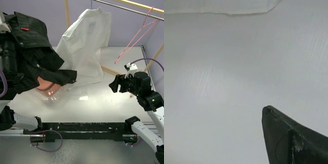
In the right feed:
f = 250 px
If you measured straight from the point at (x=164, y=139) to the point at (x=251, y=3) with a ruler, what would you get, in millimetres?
about 272 millimetres
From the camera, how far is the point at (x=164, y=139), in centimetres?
about 40.6 centimetres
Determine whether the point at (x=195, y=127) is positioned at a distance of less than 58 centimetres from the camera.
yes
